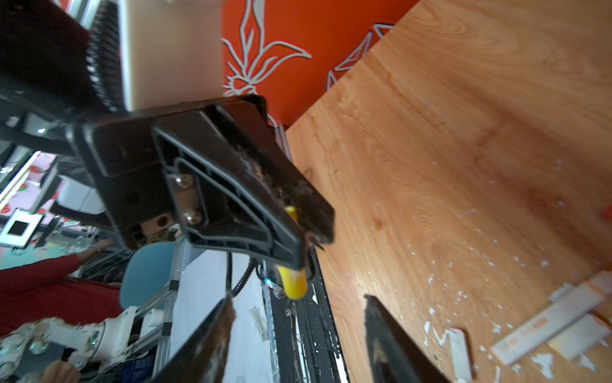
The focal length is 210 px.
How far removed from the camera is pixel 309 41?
19.29 inches

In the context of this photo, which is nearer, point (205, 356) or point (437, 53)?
point (205, 356)

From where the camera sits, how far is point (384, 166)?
1.139 ft

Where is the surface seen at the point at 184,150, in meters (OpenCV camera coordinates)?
(-0.046, -0.013, 0.085)

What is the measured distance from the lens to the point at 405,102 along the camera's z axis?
1.204 ft

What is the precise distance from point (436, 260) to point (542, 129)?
6.95 inches

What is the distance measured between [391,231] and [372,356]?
0.237 metres

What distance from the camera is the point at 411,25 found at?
1.392ft

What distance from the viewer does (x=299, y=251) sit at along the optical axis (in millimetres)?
71

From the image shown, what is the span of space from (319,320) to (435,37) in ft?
1.586

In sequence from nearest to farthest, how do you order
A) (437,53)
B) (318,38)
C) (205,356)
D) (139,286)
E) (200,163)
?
1. (205,356)
2. (200,163)
3. (437,53)
4. (318,38)
5. (139,286)

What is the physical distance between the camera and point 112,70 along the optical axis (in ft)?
0.333

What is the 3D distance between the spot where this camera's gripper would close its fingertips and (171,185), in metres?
0.077

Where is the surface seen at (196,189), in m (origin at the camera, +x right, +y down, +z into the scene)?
(-0.050, 0.002, 0.104)

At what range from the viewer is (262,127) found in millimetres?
104

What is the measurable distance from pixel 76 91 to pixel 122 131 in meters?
0.077

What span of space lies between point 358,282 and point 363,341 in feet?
0.214

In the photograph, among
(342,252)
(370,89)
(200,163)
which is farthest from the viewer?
(370,89)

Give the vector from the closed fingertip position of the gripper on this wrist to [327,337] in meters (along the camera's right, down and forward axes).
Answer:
(0.041, 0.153, 0.213)

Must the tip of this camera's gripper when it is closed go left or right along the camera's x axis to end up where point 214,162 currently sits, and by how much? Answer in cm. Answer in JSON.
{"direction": "left", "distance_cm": 3.1}

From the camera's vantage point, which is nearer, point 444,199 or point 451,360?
point 451,360

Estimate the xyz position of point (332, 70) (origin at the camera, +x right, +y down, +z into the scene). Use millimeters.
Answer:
(86, -275, 546)

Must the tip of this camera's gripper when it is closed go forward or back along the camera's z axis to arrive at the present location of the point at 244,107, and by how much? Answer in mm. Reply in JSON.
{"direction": "forward", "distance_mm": 18}

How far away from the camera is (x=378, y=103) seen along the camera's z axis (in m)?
0.407

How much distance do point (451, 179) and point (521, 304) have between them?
13.5 centimetres

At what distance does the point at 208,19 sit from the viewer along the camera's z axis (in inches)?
4.10

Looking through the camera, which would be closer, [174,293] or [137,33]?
[137,33]
